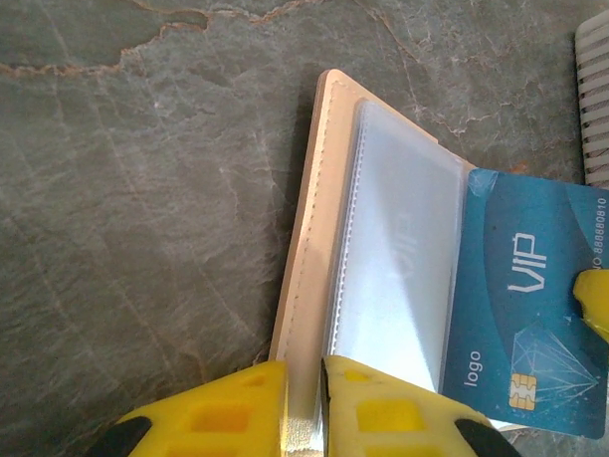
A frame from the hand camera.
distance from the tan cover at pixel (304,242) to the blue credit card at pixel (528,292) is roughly 8.6 cm
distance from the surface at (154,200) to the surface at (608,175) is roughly 25.8 cm
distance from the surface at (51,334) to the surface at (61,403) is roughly 1.3 cm
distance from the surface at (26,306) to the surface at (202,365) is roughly 3.7 cm
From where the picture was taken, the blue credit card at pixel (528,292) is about 13.3 cm away.
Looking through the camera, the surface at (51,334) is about 7.2 cm away.
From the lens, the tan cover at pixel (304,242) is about 9.8 cm away.
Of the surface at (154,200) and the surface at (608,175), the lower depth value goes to the surface at (154,200).
